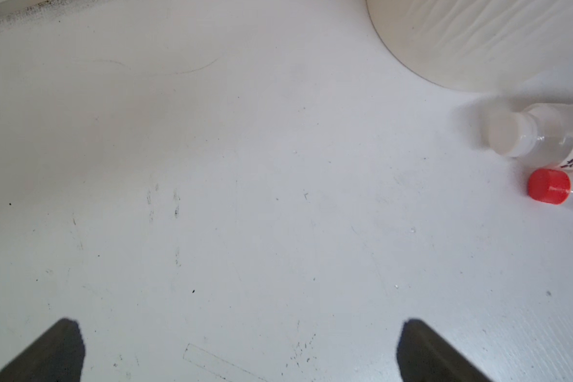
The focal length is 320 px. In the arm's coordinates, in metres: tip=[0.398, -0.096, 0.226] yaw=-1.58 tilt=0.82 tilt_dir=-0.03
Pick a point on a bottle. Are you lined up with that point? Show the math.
Bottle: at (561, 136)
Where the gripper would land, going straight down: (233, 301)
Gap right in the picture ~ 0.289 m
Gap up in the picture ~ 0.127 m
Picture right, in the arm's axes = (cos(yaw), sin(yaw)) = (cos(-1.58), sin(-1.58)) = (-0.009, -1.000)
Picture up, in the arm's axes = (-sin(yaw), cos(yaw)) = (1.000, -0.009)
Move = gap right * picture right + gap up * picture up = 0.289 * (-0.009, -1.000) + 0.127 * (1.000, -0.009) = (0.124, -0.290) m
Target = tip + move = (0.398, -0.096) + (0.124, -0.290) = (0.522, -0.386) m
Distance to move = sqrt(0.124**2 + (-0.290)**2) = 0.315 m
Lined up (within 0.02 m)? 0.315 >= 0.02, so no
